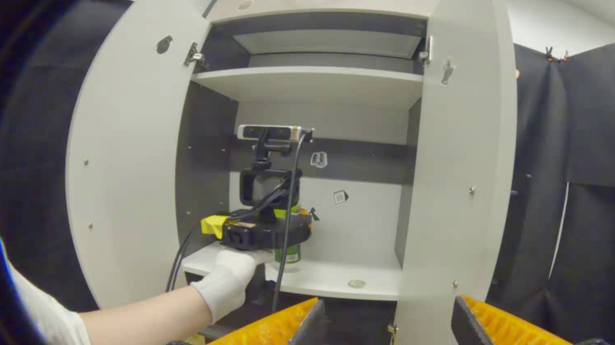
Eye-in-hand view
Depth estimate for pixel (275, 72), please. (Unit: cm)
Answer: 47.9 cm
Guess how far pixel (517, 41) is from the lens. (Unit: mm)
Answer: 783 mm
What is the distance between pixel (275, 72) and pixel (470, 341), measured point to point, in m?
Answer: 0.525 m
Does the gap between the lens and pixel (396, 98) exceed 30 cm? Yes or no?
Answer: yes
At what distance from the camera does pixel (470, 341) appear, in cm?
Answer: 7.7 cm
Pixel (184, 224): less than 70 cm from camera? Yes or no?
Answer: yes
